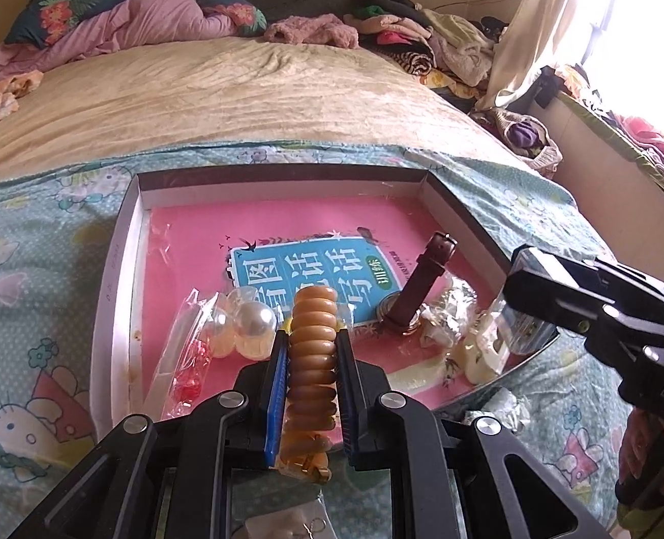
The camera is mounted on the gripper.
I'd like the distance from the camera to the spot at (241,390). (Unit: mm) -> 84
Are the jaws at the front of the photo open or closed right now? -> Mostly closed, around an object
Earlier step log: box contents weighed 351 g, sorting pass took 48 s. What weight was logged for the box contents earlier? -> 351 g
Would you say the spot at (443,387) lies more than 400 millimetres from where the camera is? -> No
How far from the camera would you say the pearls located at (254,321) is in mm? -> 156
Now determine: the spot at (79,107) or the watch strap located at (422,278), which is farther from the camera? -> spot at (79,107)
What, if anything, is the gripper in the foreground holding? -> It is holding a shiny, tan-brown, ridged item that looks like a coil or a stack of beads.
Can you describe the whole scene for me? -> A shallow box with a pink inside sits on a bed, holding small items such as a dark watch-like strap, clear plastic packets, round pearly beads and a blue card. Black gripper jaws reach in from the bottom, and another black gripper is visible at the right. Behind the box are a beige bedcover, piles of clothes and a bright window.
